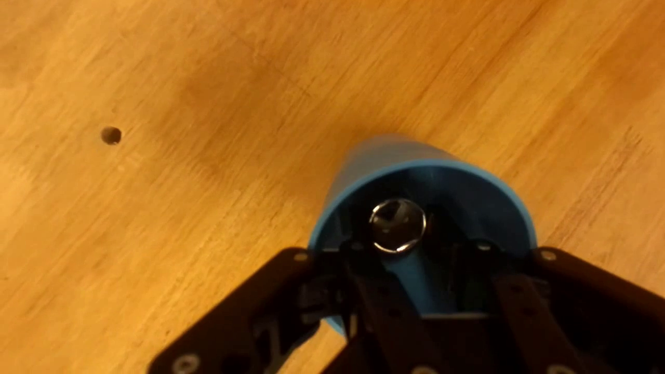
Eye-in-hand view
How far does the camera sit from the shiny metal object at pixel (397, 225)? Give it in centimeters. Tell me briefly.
Close to 17.5 cm.
